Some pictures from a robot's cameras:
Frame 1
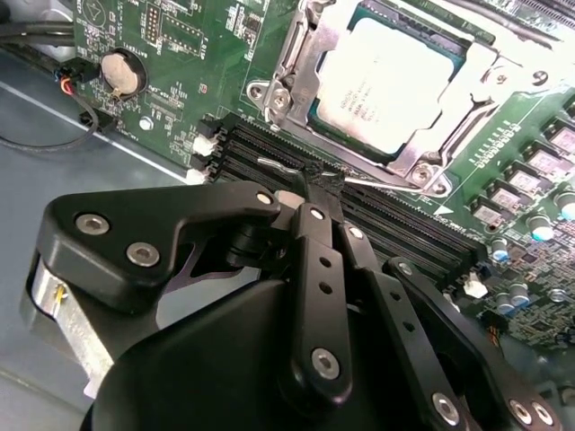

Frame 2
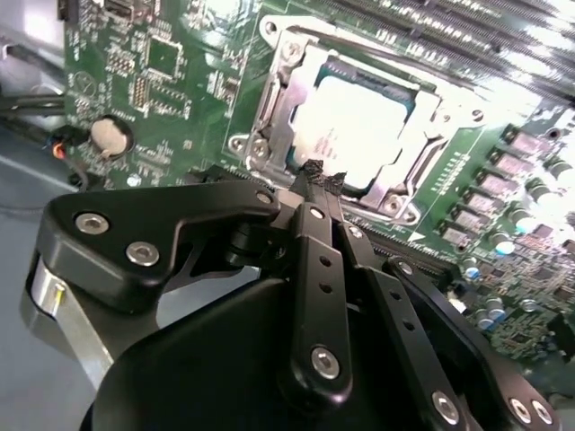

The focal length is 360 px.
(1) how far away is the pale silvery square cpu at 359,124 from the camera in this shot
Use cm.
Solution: 15.4 cm from the camera.
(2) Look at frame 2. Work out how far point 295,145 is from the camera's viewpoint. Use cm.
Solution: Looks like 16.6 cm.
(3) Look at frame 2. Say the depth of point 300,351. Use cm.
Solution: Looks like 6.2 cm.
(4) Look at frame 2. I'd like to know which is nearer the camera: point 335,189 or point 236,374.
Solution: Point 236,374 is in front.
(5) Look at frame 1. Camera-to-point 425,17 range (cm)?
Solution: That's 12.0 cm.
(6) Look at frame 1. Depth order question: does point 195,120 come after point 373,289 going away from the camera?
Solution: Yes
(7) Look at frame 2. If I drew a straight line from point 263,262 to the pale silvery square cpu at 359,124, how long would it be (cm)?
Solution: Close to 7.8 cm.
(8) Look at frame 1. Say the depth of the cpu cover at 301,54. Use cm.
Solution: Maybe 13.9 cm.
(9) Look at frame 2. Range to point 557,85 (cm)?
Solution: 13.5 cm.
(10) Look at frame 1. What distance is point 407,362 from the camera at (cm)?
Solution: Somewhere near 7.1 cm.
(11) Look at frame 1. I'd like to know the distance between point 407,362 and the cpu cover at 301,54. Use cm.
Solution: That's roughly 11.6 cm.
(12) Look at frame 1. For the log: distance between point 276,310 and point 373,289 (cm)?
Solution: Looks like 2.9 cm.
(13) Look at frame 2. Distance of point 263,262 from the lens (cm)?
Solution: Looks like 11.4 cm.
